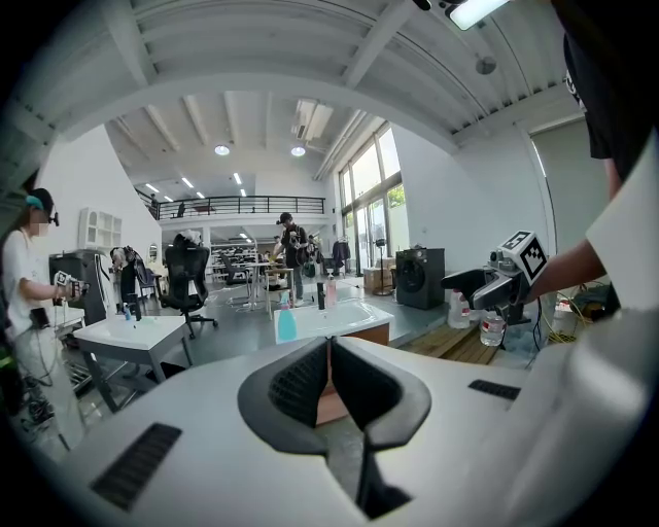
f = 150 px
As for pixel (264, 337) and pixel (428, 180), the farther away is pixel (428, 180).
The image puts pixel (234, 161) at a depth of 5.75 m.
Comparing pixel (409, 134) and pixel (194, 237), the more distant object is pixel (409, 134).
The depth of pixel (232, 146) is 5.48 m.
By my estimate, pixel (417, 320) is 1.77 m from the camera.
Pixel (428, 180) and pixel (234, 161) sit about 7.69 m from each other.
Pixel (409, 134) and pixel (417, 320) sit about 3.71 m from each other.
